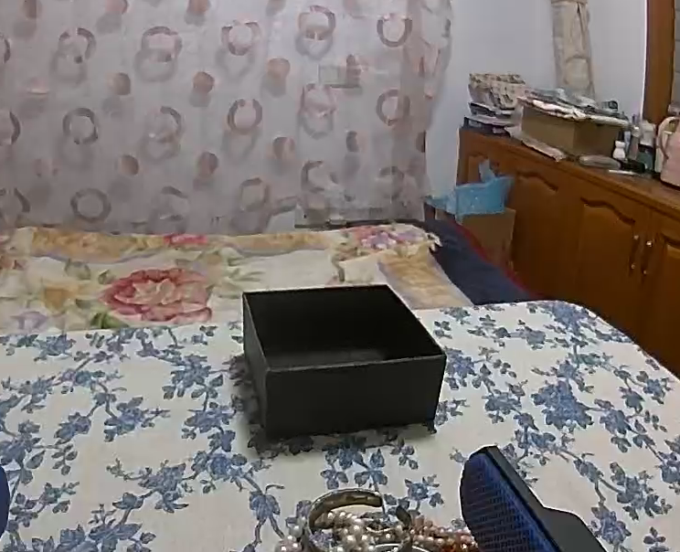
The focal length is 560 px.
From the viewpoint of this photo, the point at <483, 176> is 2.33 metres away.
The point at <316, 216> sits 2.41 metres from the camera.
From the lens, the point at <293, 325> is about 0.48 metres away.
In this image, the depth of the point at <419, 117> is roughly 2.36 metres.
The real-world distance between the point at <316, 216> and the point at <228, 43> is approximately 0.82 metres.
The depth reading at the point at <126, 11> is 1.87 metres.
